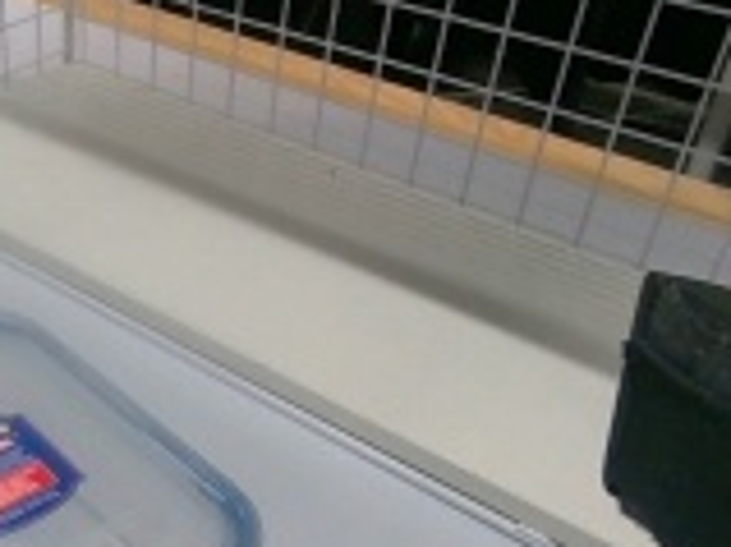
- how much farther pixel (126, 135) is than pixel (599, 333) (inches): 3.1
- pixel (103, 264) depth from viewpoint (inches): 15.1
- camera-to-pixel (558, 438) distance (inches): 13.6
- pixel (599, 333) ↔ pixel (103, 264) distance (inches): 7.4
